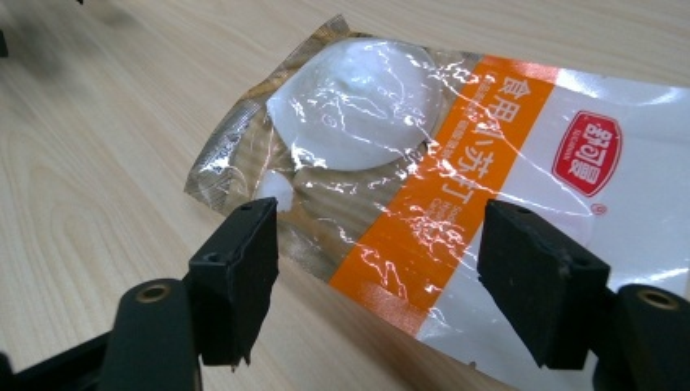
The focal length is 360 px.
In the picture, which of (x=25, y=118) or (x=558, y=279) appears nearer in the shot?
(x=558, y=279)

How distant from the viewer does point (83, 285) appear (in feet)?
0.526

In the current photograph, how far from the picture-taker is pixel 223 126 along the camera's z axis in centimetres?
18.7

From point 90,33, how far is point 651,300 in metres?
0.378

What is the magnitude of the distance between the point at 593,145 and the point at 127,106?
262 mm

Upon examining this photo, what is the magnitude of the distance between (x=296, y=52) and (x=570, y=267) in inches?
7.68

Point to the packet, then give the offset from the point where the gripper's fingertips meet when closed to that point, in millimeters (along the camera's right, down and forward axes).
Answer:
(423,163), offset (26, -20, 45)

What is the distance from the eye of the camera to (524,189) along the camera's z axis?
0.465 feet

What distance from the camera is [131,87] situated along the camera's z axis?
0.241 meters

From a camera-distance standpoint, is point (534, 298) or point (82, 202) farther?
point (82, 202)

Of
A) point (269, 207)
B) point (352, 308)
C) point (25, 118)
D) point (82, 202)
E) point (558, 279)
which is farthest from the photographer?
point (25, 118)

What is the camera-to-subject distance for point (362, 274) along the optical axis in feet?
0.426

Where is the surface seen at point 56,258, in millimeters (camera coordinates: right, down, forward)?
(-140, 31, 170)

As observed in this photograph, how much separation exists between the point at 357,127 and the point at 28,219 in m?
0.179

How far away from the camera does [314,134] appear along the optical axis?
17.0 centimetres

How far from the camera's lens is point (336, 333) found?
5.46 inches

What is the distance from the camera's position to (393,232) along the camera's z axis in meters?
0.140

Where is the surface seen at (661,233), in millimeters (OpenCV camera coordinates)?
(112, 14, 124)
